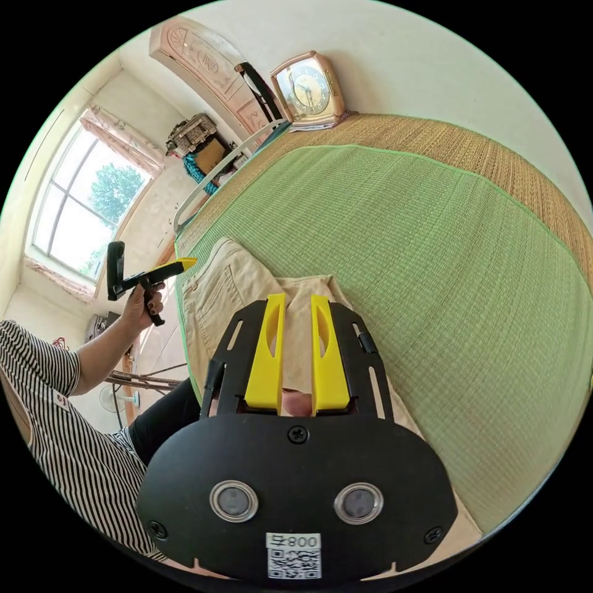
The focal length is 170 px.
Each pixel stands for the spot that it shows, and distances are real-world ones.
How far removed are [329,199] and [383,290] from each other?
0.704 ft

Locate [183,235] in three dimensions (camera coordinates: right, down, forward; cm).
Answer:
(-51.9, -31.0, 64.8)

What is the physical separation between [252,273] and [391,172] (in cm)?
33.3

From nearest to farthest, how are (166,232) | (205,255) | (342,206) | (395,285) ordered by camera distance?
(395,285), (342,206), (205,255), (166,232)

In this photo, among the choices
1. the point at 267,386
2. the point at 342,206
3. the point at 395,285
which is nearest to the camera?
the point at 267,386

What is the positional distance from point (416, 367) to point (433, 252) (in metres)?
0.146

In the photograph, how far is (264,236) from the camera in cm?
34.5

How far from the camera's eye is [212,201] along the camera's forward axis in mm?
627

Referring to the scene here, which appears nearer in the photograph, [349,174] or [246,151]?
[349,174]

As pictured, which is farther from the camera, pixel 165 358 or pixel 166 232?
pixel 166 232

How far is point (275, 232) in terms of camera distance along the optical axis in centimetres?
33.3

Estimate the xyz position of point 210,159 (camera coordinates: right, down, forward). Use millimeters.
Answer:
(-945, -1558, 1338)

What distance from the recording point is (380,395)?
0.203 ft

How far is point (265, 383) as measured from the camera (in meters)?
0.065

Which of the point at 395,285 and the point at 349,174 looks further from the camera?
the point at 349,174

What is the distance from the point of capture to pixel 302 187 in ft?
1.139

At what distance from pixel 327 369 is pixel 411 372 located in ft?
0.479

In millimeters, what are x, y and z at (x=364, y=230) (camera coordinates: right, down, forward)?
(102, -111, 240)

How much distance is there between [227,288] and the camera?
0.313m

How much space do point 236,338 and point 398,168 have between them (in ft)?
1.300

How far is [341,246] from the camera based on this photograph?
25.0cm

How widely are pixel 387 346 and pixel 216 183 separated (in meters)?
2.223

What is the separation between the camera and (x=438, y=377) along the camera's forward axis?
0.138m
